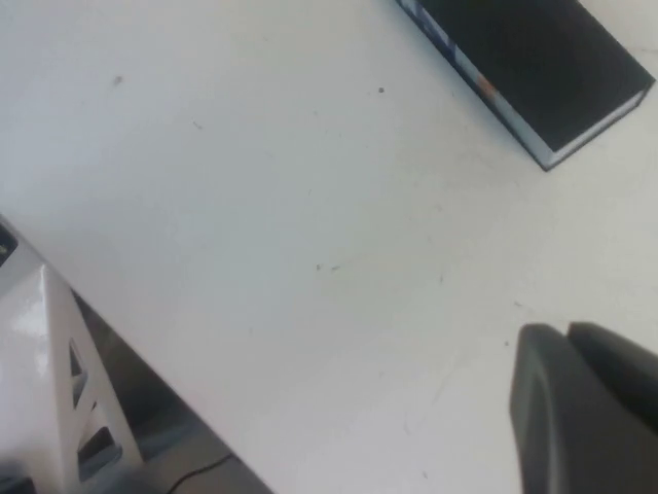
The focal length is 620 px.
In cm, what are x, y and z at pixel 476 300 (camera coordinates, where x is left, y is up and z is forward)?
(-9.2, -2.4, 38.6)

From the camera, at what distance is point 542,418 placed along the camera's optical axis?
0.334 ft

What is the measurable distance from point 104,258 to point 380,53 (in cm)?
24.2

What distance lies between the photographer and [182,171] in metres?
0.45

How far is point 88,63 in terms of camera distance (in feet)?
1.58

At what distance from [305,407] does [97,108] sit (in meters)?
0.27

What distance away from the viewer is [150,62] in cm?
46.9

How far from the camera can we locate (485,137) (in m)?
0.40

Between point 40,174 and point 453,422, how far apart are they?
349 mm

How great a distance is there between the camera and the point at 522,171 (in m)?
0.39

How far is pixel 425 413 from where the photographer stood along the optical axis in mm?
382

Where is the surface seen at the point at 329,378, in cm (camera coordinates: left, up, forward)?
(-0.2, -7.5, 39.8)

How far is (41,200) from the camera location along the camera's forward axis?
47.4 cm

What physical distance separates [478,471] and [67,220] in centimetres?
33.3

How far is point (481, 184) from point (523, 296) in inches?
2.94

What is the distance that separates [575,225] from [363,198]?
0.13 meters

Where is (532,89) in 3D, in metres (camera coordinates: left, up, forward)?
(-0.118, 0.098, 0.361)

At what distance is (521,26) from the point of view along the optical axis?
368 mm
